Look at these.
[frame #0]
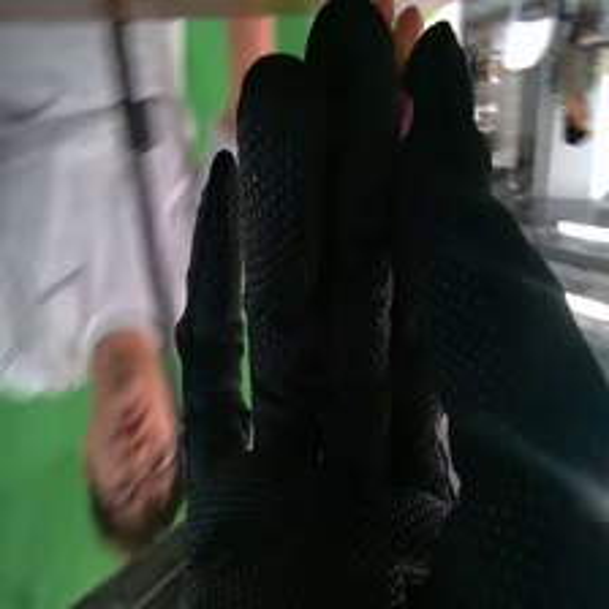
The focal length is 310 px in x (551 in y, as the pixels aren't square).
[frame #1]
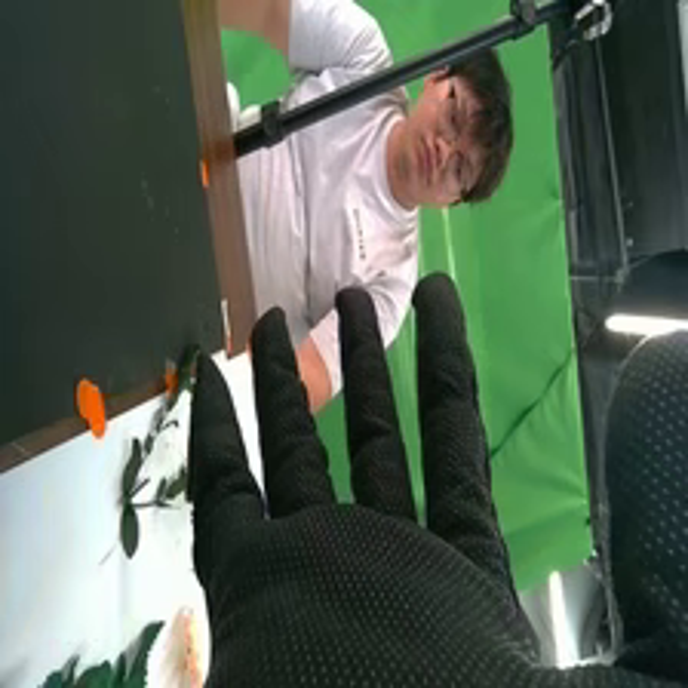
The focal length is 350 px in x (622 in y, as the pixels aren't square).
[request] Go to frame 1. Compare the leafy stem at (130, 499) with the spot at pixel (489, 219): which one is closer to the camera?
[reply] The leafy stem at (130, 499).
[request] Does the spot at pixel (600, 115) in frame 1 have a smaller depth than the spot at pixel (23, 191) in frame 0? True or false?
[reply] False.
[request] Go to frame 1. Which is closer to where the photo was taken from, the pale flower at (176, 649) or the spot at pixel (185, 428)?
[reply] The pale flower at (176, 649).
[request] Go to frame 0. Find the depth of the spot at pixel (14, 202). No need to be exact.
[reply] 0.51 meters.
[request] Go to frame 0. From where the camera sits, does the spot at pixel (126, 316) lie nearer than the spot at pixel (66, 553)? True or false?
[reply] True.
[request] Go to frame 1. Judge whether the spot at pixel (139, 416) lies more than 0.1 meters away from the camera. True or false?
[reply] True.
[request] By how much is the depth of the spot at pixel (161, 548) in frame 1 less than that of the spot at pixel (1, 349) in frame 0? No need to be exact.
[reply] 0.29 meters.
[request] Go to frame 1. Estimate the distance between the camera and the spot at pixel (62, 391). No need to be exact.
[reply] 0.18 meters.
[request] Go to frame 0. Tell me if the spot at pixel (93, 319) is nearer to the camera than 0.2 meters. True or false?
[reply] False.
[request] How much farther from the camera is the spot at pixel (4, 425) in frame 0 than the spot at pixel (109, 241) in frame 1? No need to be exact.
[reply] 0.76 meters.
